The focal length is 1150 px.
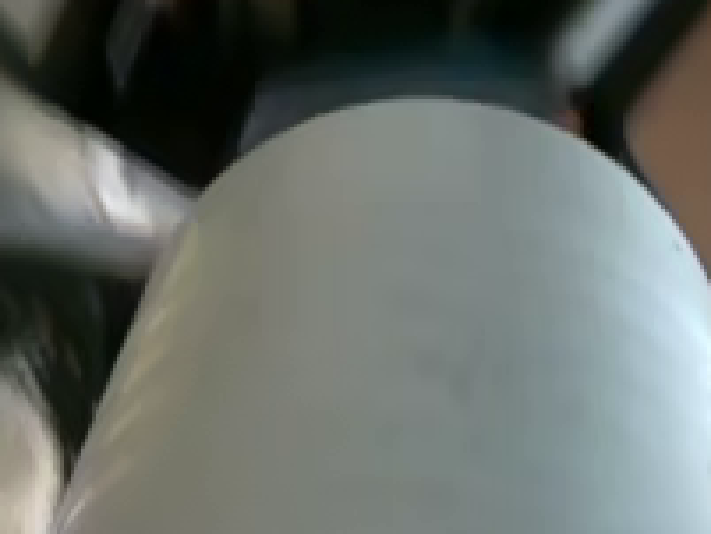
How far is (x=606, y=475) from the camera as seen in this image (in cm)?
8.3

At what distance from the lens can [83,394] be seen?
0.692 metres

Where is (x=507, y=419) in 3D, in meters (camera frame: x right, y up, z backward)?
(0.011, -0.011, -0.084)

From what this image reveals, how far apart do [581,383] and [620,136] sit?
279 mm

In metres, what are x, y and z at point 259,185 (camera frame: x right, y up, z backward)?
(-0.009, 0.008, -0.112)

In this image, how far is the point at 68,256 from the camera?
2.208 feet

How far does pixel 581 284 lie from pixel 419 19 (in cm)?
20.1

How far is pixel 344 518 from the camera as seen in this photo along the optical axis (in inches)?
3.02

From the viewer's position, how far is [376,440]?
0.082 m

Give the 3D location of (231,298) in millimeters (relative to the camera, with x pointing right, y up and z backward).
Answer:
(-11, -3, -100)

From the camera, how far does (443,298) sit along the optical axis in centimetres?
9.3

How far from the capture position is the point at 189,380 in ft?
0.307

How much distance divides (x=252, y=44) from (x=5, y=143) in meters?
0.325

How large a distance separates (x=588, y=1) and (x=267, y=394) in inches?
10.63

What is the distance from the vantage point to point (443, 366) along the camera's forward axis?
3.44 inches

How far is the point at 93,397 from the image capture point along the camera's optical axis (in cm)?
70.1
